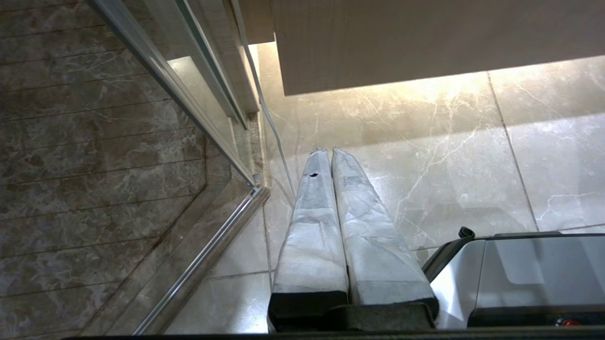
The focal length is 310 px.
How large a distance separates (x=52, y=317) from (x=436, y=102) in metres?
0.925

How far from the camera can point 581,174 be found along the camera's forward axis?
67.0 cm

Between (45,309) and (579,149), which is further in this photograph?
(579,149)

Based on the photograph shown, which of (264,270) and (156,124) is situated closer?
(264,270)

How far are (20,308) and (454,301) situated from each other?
2.524ft

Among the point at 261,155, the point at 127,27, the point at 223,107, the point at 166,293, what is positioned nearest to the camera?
the point at 127,27

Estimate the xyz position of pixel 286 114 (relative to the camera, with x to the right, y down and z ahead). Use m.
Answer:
(-0.028, -0.151, 0.731)

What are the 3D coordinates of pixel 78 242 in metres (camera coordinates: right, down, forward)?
(-0.442, 0.129, 0.621)

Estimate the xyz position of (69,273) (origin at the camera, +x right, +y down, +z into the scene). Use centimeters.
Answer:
(-45.0, 18.9, 60.8)

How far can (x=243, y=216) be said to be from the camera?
62.6 centimetres

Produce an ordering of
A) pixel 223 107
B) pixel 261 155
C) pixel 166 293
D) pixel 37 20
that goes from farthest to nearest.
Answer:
pixel 37 20, pixel 261 155, pixel 166 293, pixel 223 107

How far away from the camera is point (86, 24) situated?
75.9 cm

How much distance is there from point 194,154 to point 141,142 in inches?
4.78

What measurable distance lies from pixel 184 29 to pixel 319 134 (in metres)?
0.420

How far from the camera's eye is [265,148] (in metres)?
0.702

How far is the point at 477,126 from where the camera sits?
2.321 ft

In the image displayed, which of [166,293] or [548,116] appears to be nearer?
[166,293]

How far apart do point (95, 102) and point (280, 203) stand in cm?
48.9

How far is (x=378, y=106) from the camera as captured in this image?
2.390 ft

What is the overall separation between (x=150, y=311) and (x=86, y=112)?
1.540ft

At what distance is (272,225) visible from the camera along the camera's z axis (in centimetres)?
65.4

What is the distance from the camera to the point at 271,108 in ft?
2.418

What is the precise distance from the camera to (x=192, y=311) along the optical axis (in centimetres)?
60.6
